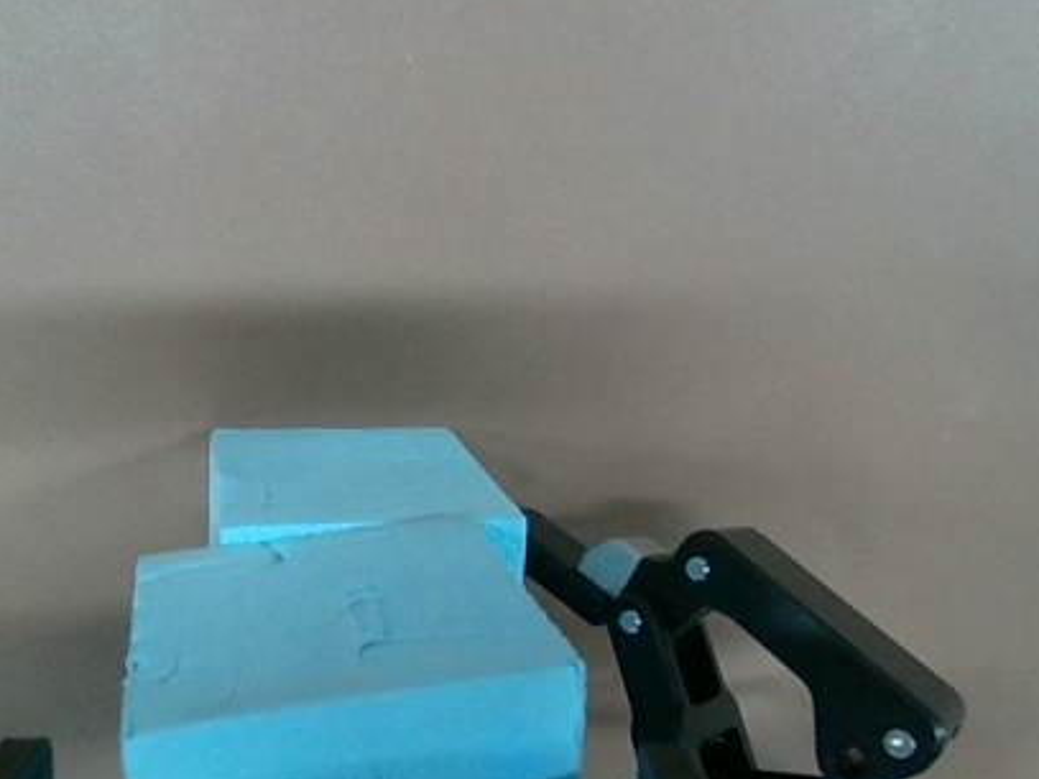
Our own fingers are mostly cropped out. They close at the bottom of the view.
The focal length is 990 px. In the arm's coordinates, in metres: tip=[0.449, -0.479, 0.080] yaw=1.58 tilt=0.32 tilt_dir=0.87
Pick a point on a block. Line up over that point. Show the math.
Block: pixel (356, 726)
Going straight down, the gripper lands at: (349, 765)
Error right in the image ~ -0.004 m
Error up in the image ~ 0.028 m
Image right, in the arm's axes = (cos(yaw), sin(yaw)) = (cos(1.58), sin(1.58)) = (-0.009, 1.000)
Image up, in the arm's axes = (-sin(yaw), cos(yaw)) = (-1.000, -0.009)
Move = error right * image right + error up * image up = -0.004 * (-0.009, 1.000) + 0.028 * (-1.000, -0.009) = (-0.028, -0.004) m
Goal = tip + move = (0.449, -0.479) + (-0.028, -0.004) = (0.421, -0.483) m
Length of the move = sqrt((-0.028)**2 + (-0.004)**2) = 0.028 m
Lined up already (within 0.02 m)? 0.028 >= 0.02, so no
